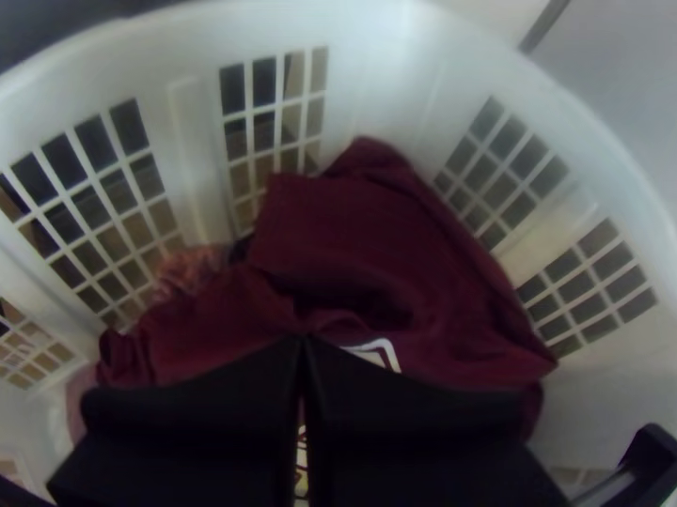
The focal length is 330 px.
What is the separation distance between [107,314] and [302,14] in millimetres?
288

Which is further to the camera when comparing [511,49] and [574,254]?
[574,254]

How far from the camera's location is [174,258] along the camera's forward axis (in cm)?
24.9

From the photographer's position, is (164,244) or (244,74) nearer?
(244,74)

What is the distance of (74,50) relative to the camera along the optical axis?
0.309 feet

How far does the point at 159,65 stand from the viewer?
13.3 cm

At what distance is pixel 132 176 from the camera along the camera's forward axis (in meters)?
0.171

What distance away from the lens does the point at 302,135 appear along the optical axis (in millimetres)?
248

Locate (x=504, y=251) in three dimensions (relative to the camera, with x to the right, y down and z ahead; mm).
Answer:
(146, -3, 259)

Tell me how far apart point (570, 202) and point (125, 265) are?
34.5cm

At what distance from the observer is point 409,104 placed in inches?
10.02

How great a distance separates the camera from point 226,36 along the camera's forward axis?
0.492 feet

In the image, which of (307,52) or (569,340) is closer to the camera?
(307,52)

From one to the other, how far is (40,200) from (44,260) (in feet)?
0.174

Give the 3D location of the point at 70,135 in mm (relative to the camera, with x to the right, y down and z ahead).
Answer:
(-140, -65, 120)

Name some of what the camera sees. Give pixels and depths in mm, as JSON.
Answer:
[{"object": "white basket", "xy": [190, 151], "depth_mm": 191}]

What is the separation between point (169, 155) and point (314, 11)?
0.136m

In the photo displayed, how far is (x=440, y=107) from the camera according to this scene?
9.41 inches
